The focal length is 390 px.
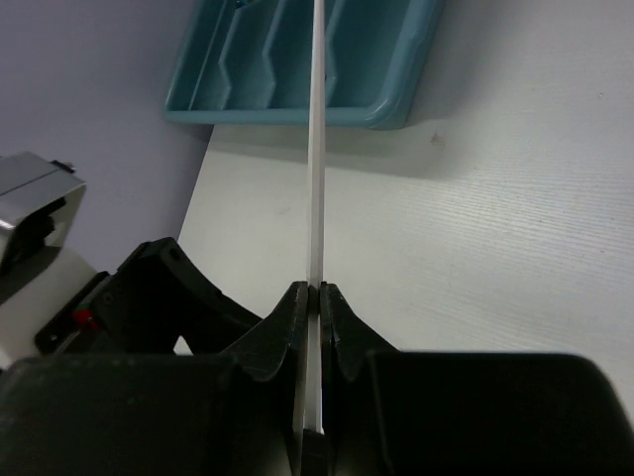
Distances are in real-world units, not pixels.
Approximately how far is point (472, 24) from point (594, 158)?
0.201 m

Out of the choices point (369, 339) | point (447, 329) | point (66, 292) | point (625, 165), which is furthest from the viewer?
point (447, 329)

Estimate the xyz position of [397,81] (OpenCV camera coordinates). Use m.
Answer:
(0.074, -0.136, 0.341)

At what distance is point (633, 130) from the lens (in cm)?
29.1

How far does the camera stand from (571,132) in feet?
1.049

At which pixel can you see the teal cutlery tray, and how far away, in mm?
[396, 89], 341 mm

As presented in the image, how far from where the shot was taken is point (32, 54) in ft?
1.863

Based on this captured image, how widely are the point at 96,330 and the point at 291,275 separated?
35.0cm

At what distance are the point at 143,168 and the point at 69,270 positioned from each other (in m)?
0.592

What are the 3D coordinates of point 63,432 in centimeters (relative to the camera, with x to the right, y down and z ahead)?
(-1.9, 1.5, 3.0)

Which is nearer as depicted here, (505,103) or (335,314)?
(335,314)

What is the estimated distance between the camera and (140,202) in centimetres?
71.4

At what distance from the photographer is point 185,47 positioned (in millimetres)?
685

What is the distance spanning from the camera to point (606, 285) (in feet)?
0.920

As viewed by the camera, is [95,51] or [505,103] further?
[95,51]

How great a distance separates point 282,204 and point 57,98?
0.395 metres

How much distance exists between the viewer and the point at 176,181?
0.753 meters

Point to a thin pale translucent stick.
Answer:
(317, 149)

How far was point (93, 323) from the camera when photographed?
0.530 feet
